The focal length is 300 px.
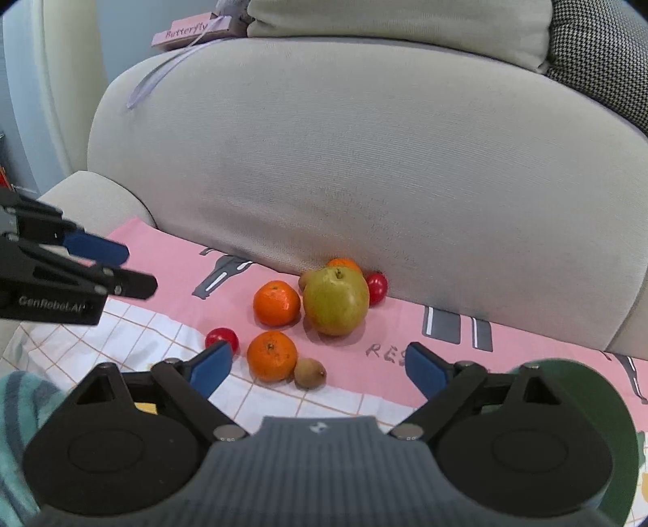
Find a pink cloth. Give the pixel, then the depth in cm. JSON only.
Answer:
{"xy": [170, 251], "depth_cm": 37.8}

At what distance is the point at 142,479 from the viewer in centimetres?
3.7

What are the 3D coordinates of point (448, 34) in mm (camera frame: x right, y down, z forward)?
(139, -265, 236)

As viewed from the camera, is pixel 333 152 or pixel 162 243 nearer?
pixel 333 152

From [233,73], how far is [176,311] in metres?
0.292

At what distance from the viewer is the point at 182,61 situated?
0.330 metres

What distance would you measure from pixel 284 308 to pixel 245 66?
11.52 inches

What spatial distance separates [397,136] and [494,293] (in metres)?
0.197

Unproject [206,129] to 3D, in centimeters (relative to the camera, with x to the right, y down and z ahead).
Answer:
(-14.8, -18.6, 33.9)

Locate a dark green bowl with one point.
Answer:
[582, 388]

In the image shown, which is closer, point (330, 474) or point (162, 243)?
point (330, 474)

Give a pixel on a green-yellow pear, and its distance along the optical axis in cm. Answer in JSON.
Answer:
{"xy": [336, 301], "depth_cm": 26.1}

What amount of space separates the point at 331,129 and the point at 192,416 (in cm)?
29.9

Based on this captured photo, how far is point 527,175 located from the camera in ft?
0.797

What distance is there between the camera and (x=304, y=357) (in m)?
0.274

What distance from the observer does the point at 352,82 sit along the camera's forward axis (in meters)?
0.271

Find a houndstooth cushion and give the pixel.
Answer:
[599, 52]

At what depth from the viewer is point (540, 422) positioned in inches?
1.95

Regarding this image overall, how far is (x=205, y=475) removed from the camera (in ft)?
0.130

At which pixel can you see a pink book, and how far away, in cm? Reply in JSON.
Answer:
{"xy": [190, 31], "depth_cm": 34.6}

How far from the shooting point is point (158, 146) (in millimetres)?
376

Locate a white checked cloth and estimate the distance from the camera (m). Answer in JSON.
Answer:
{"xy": [133, 328], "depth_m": 0.276}

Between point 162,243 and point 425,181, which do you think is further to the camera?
point 162,243
